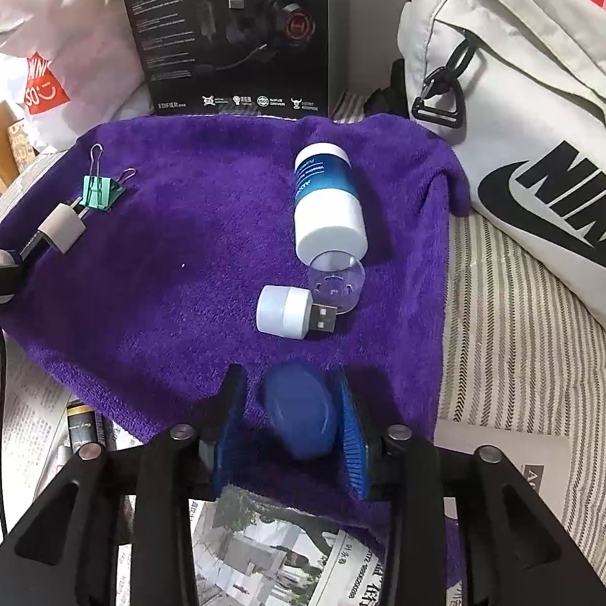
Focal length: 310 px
Tell me the width of the bottle in the real world.

33 millimeters

If I drew a straight line from the bottle at pixel x=329, y=221 to the towel at pixel x=140, y=319, how long would it be?

114 millimeters

